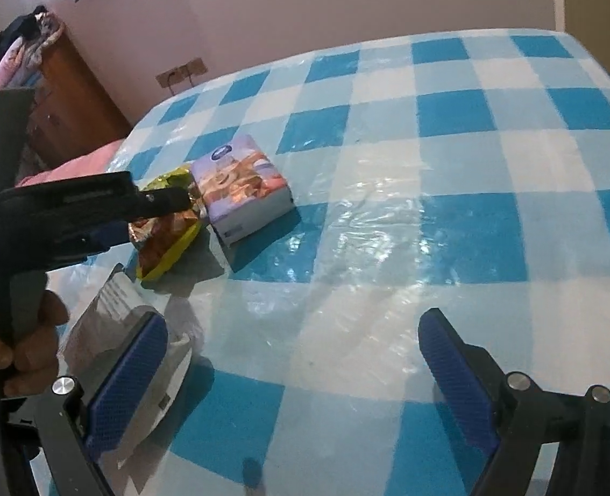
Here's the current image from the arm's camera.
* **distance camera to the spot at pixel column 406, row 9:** 0.977 m
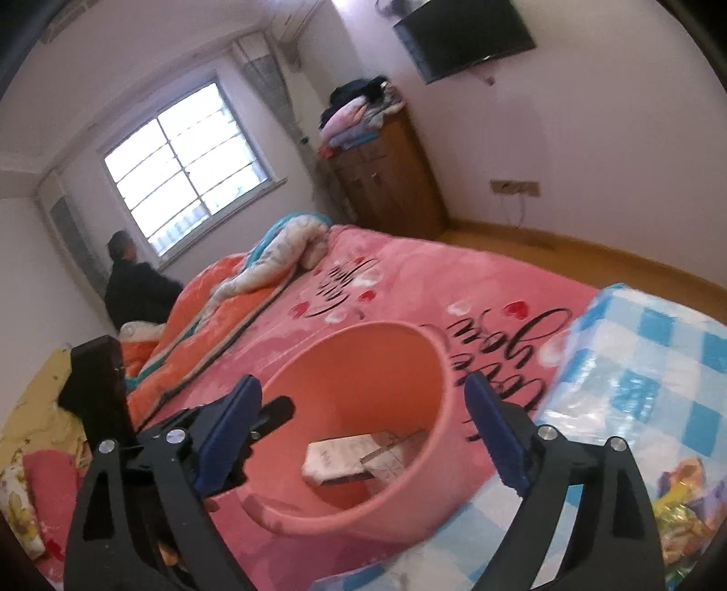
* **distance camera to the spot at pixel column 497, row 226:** 1.624 m
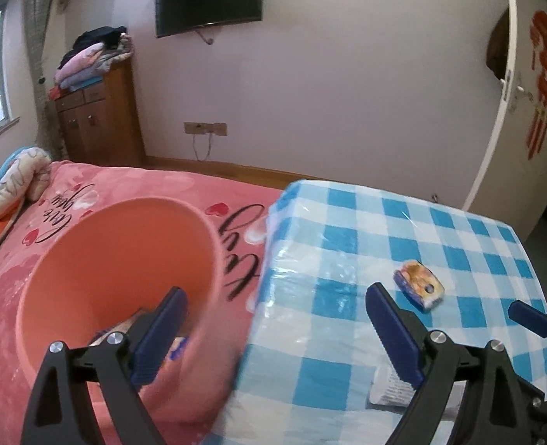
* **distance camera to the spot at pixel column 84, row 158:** 1.621 m
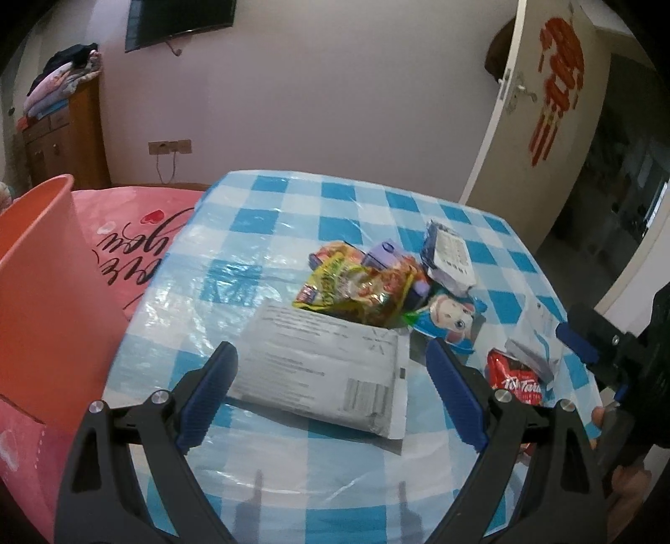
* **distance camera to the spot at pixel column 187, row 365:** 0.175 m
